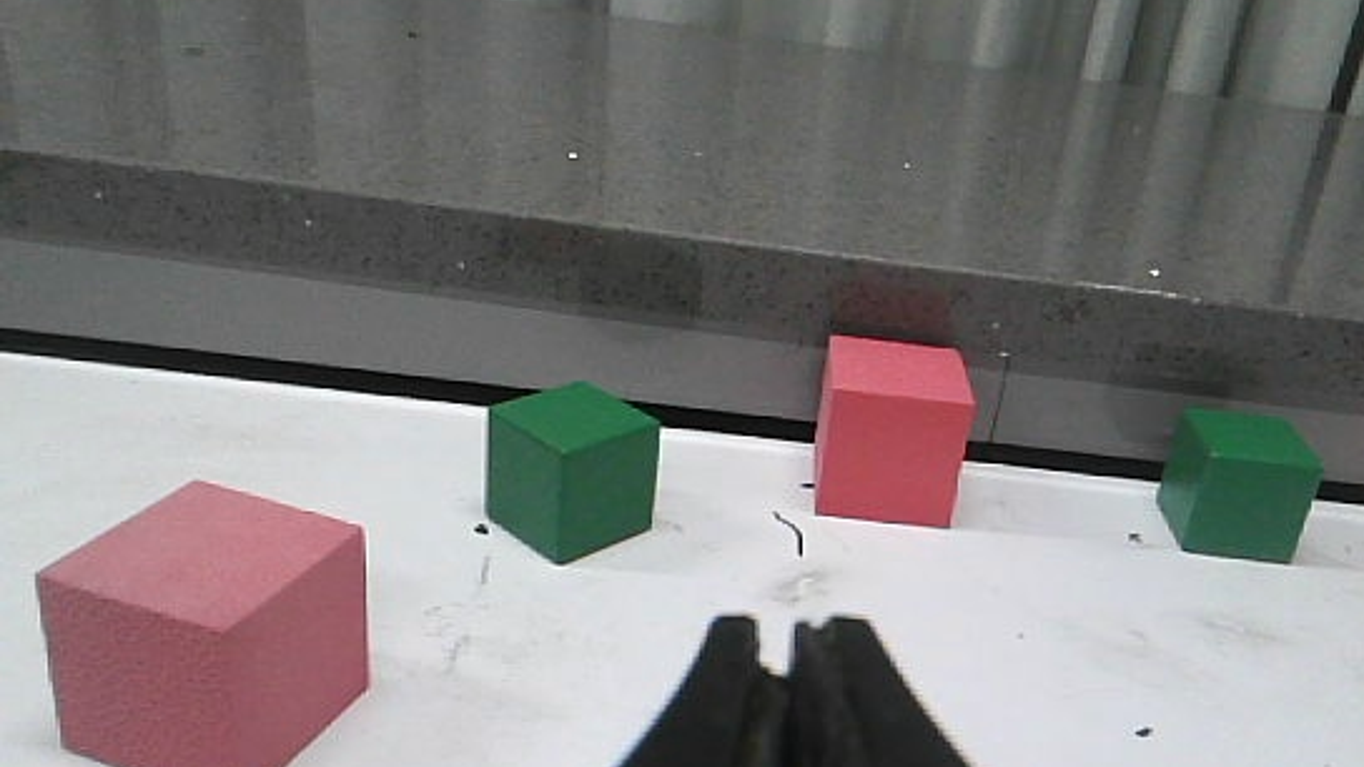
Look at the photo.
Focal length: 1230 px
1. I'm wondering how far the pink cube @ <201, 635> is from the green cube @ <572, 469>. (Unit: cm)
15.7 centimetres
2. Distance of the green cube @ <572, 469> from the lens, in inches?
17.8 inches
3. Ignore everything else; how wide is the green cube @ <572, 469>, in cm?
6.5 centimetres
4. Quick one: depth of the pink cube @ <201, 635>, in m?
0.315 metres
